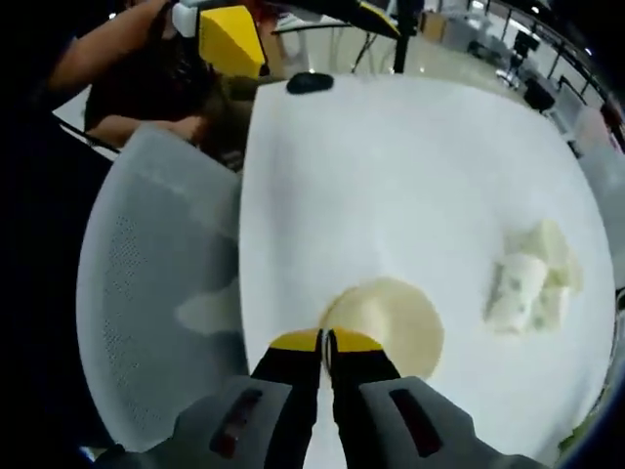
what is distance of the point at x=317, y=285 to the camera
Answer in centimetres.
21.7 centimetres.

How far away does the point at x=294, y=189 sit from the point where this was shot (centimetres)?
Somewhere near 26.2 centimetres.

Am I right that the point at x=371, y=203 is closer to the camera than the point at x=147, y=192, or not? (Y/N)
N

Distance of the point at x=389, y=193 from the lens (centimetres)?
It's roughly 25.1 centimetres from the lens.

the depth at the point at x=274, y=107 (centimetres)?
Estimated at 33.5 centimetres.

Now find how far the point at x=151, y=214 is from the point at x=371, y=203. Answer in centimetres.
Roughly 25.7 centimetres.

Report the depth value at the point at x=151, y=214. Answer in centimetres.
16.4 centimetres.

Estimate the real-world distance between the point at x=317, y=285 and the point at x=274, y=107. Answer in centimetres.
Best guess: 33.5 centimetres.

